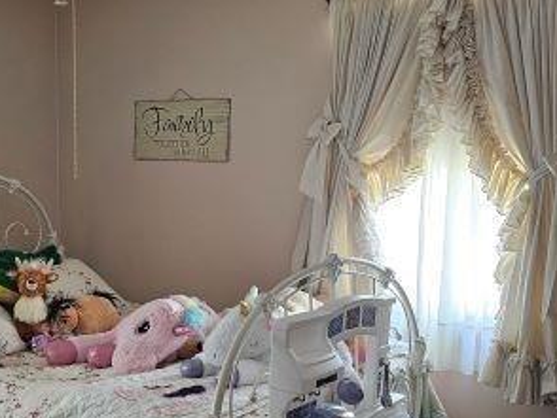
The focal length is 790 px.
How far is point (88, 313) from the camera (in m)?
3.520
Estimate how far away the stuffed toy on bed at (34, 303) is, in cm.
350.6
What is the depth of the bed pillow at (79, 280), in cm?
386.0
